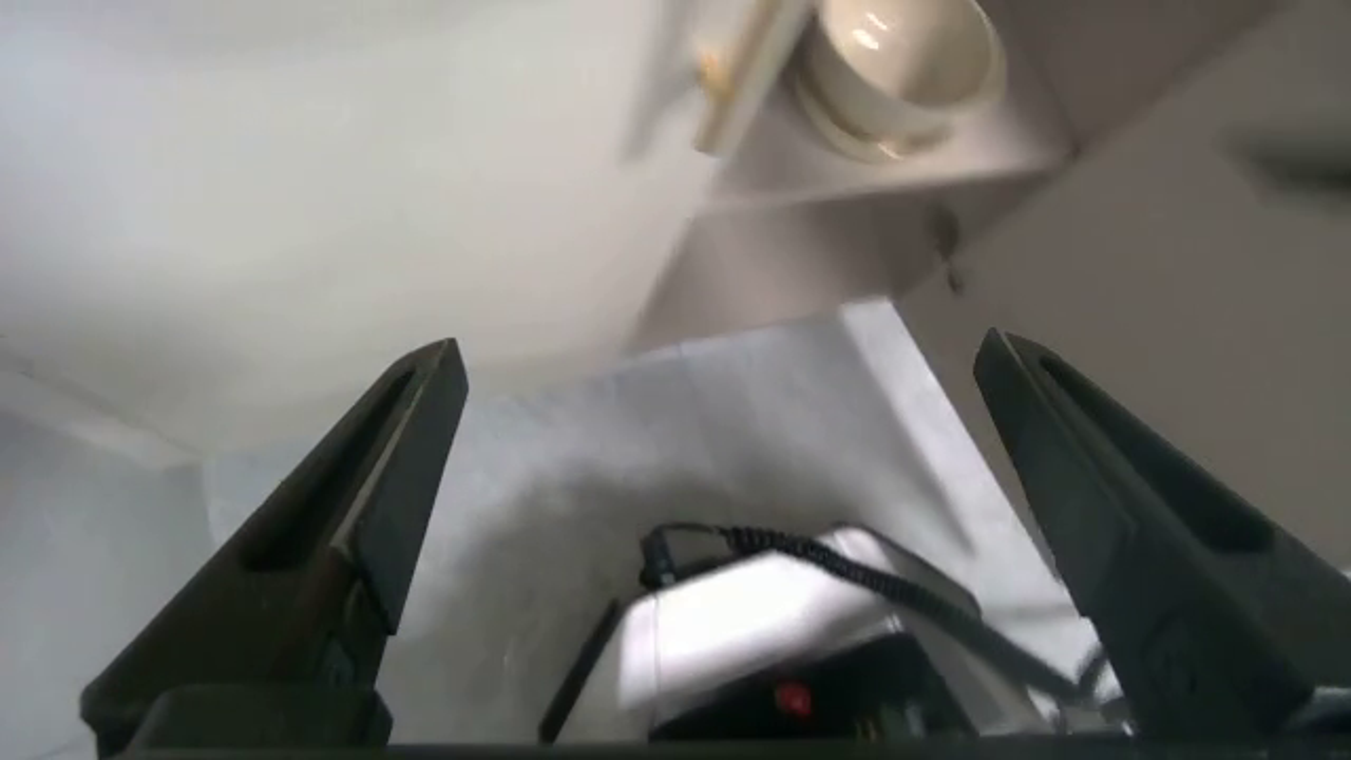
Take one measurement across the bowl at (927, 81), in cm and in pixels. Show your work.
True span ≈ 14.3 cm
Edges: (792, 81), (1005, 81)
Span in pixels = 1005 − 792 = 213 px
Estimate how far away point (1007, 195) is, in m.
0.632
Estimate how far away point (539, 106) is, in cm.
27.1
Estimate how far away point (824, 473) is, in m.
0.872
